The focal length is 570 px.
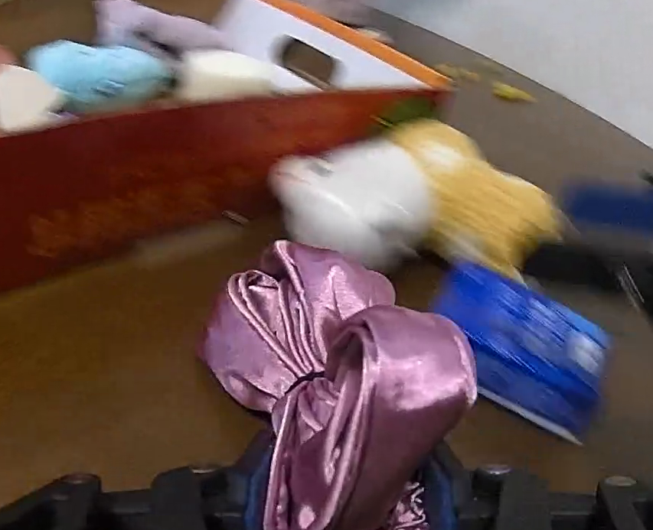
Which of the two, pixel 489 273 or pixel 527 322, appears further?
pixel 489 273

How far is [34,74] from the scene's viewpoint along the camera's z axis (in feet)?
0.933

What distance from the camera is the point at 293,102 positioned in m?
0.240

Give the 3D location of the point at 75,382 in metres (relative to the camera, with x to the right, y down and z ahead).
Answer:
(-0.085, 0.038, 0.178)

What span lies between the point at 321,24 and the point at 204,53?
8.4cm

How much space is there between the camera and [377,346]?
0.115 meters

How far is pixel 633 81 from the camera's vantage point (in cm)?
66.9

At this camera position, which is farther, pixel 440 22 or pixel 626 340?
pixel 440 22

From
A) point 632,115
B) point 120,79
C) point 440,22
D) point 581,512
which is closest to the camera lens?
point 581,512

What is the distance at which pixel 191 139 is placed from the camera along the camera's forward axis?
21.5 centimetres

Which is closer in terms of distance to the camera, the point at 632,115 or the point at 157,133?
the point at 157,133

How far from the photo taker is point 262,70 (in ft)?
1.235

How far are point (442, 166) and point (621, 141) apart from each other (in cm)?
49.9

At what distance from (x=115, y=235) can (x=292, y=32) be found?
0.242 m

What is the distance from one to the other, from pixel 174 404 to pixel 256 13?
339mm

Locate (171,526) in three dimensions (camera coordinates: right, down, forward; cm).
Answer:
(-2.4, 3.9, 7.8)

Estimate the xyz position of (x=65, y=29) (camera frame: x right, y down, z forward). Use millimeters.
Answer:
(-183, -167, 348)

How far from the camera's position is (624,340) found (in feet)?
0.922

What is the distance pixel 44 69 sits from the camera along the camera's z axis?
30.2 cm

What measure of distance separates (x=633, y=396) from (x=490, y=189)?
123 mm

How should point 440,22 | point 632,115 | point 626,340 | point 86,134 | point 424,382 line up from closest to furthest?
1. point 424,382
2. point 86,134
3. point 626,340
4. point 632,115
5. point 440,22

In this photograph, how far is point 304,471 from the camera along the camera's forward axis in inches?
4.60

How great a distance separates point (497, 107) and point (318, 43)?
26.5 cm
